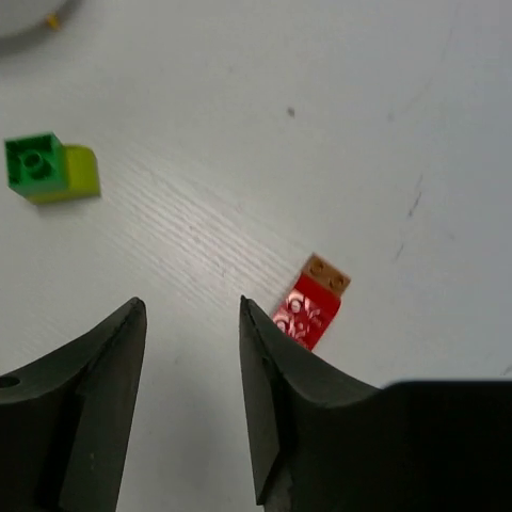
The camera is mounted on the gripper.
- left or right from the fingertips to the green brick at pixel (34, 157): Left.
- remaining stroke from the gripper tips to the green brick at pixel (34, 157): 13.8 centimeters.
